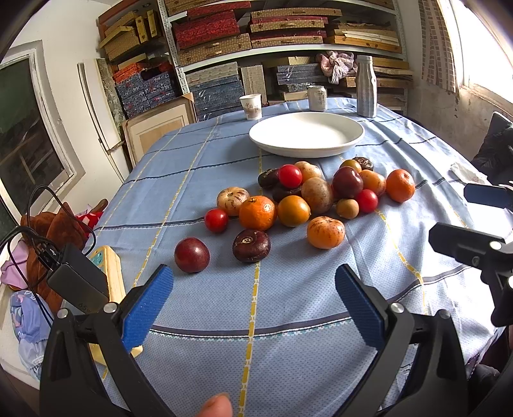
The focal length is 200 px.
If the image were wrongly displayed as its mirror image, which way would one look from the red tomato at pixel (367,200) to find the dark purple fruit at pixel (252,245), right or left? right
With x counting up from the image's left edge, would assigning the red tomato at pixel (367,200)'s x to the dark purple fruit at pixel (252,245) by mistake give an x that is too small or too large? too large
